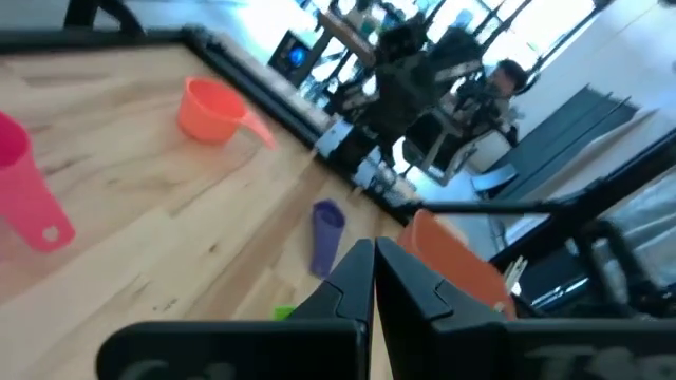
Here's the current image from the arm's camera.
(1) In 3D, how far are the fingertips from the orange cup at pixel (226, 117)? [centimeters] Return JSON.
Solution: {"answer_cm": 43.9}
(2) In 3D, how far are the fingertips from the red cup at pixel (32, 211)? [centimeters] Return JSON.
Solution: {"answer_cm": 28.1}
